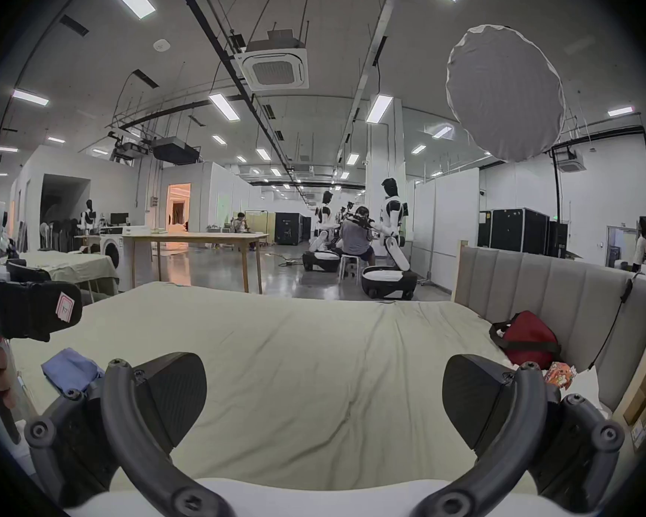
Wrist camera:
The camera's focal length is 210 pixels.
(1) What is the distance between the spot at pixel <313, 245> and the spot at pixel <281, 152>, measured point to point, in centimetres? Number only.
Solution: 569.1
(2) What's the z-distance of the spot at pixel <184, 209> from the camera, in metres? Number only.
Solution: 6.552
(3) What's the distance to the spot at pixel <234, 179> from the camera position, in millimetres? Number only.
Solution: 7467
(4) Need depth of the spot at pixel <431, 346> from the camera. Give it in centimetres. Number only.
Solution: 64.6
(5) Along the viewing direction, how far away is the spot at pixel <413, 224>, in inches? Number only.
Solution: 153.5
